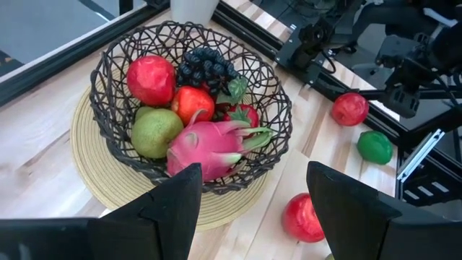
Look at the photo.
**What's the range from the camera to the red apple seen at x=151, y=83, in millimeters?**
about 361 millimeters

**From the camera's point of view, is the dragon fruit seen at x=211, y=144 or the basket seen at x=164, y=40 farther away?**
the basket

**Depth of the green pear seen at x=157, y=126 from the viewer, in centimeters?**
about 33.9 centimeters

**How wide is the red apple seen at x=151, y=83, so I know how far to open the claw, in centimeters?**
about 7.3 centimeters

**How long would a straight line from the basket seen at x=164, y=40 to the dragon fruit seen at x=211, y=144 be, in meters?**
about 0.237 meters

